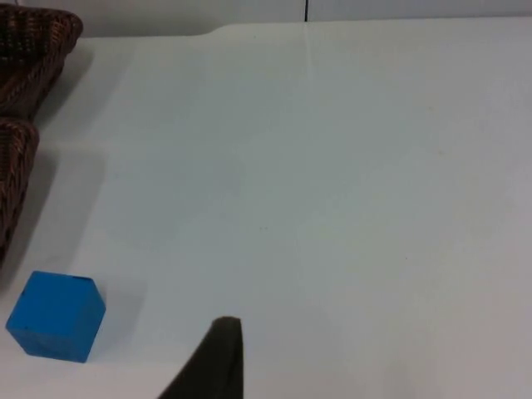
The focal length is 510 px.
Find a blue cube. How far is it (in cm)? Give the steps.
Pixel: (57, 316)
Edges: (49, 357), (62, 274)
Size in the image = √((62 - 49)² + (357 - 274)²) = 84 px
True size ≈ 6.6 cm
Depth = focal length × true size / size in the image = 510 × 6.6 / 84 = 40.1 cm
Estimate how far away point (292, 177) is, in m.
0.532
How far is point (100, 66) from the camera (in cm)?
65.9
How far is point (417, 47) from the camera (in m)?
0.681
